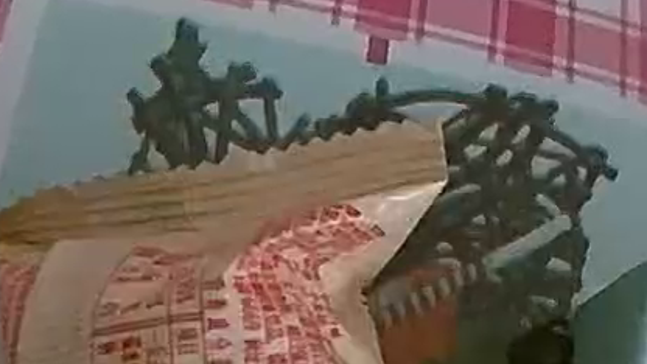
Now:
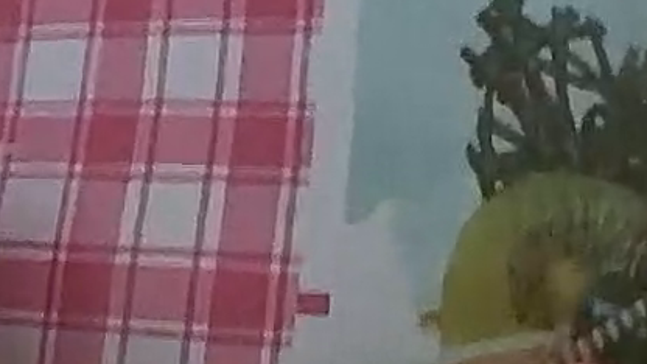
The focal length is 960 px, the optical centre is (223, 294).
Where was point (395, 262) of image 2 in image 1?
hidden
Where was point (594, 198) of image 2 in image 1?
hidden
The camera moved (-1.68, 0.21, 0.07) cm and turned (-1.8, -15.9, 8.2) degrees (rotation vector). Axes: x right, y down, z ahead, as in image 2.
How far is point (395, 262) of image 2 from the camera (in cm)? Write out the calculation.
Same point in image 1: hidden, so can't triangulate
Depth ~ 14.5 cm
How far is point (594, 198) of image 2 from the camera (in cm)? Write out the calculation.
Same point in image 1: hidden, so can't triangulate
Depth ~ 13.8 cm
